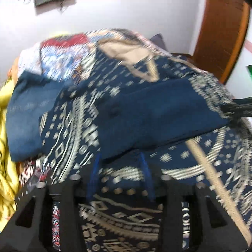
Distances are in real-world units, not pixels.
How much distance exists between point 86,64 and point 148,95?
10.03 inches

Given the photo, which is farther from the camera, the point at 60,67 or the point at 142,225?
the point at 60,67

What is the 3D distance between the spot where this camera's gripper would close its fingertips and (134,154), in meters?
0.032

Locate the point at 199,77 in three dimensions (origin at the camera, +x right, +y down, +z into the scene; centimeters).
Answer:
(19.1, -12.5, 24.6)

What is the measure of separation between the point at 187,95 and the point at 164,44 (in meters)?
1.458

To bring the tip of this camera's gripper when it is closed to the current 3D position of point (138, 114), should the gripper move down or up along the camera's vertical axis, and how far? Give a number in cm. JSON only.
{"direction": "up", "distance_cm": 5.2}

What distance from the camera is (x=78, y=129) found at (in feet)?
0.604

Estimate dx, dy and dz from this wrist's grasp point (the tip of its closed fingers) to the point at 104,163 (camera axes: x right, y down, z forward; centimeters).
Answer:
(-2.4, 1.9, 2.8)

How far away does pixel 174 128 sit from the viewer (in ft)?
0.586

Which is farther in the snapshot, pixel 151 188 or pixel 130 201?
pixel 130 201

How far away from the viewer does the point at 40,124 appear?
0.190 meters

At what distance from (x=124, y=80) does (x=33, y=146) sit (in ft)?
0.760

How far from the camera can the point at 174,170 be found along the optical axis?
0.138m

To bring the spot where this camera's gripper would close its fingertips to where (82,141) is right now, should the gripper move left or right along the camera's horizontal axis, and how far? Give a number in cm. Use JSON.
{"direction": "left", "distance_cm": 6.1}

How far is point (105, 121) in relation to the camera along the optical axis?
186 mm

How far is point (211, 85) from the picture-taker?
0.236 m

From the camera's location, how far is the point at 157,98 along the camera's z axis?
20.8cm

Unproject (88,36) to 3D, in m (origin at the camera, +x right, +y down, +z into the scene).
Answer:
(-0.191, -0.463, 0.463)

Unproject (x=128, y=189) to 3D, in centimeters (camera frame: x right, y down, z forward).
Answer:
(0.3, 8.0, 13.4)

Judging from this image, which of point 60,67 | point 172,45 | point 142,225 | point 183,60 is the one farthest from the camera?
point 172,45

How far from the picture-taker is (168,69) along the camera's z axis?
23.4 centimetres

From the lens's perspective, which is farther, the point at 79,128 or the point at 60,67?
the point at 60,67

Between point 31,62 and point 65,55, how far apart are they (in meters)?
0.140

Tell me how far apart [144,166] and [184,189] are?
0.041m

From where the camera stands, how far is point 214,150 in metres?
0.154

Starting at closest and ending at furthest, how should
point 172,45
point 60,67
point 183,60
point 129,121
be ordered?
point 129,121, point 183,60, point 60,67, point 172,45

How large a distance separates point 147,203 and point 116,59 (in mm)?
319
